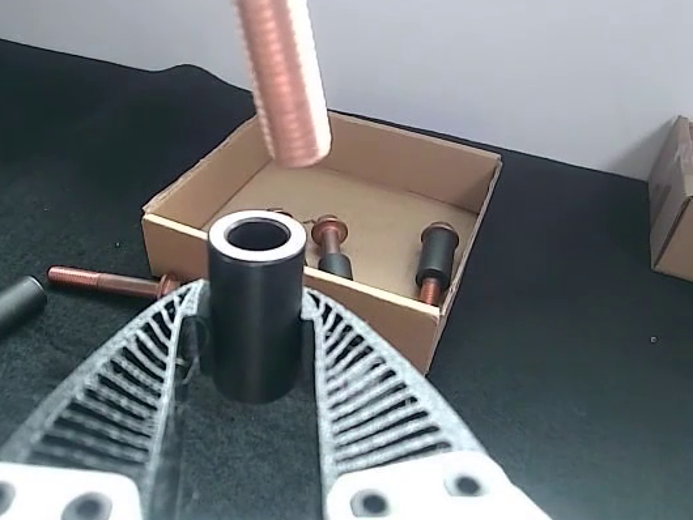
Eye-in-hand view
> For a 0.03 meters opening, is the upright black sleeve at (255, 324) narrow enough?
Yes
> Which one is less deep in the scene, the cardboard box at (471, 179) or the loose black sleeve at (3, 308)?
The loose black sleeve
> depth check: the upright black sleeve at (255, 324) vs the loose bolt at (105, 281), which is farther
The loose bolt
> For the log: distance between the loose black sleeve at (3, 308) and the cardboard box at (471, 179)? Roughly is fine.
27 centimeters
